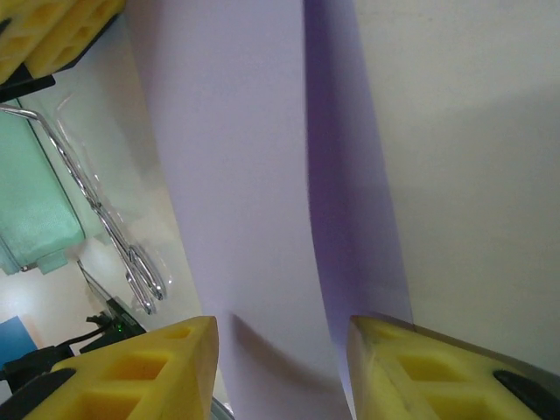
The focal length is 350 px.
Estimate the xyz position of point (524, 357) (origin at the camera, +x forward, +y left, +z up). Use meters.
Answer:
(0.066, -0.048, -0.029)

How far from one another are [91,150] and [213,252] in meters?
0.168

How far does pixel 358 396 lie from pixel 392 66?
0.244 ft

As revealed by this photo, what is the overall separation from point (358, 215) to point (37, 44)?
0.101m

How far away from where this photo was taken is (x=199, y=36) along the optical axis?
3.92 inches

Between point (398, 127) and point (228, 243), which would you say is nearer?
point (398, 127)

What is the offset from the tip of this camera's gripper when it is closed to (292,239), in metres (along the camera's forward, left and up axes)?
(0.007, -0.003, 0.025)

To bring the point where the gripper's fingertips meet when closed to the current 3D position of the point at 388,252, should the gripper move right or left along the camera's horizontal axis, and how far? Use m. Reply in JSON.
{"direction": "right", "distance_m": 0.024}

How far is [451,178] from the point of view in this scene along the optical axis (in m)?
0.063

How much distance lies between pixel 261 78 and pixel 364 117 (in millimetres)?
31

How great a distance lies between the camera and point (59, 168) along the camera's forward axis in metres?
0.391

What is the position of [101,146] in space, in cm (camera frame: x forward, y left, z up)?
(22.6, 11.7, 4.2)

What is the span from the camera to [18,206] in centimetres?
39.8

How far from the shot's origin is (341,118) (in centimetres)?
7.5

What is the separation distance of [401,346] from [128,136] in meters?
0.164

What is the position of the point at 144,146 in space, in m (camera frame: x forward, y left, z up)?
(0.168, 0.065, 0.031)

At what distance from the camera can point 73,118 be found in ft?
0.826

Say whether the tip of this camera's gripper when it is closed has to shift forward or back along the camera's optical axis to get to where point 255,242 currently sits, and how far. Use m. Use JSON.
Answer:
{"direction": "forward", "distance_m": 0.020}

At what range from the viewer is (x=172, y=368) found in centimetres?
6.5

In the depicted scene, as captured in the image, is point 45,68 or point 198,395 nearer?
point 198,395

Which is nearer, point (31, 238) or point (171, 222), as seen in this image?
point (171, 222)

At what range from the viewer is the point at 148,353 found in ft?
0.234

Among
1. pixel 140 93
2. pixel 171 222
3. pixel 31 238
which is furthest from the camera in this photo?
pixel 31 238

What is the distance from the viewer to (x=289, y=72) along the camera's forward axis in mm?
80

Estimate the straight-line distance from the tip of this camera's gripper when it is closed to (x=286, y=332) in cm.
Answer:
2.9

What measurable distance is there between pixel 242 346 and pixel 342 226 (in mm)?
80

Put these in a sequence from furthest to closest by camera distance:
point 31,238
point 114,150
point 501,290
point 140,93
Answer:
point 31,238 → point 114,150 → point 140,93 → point 501,290
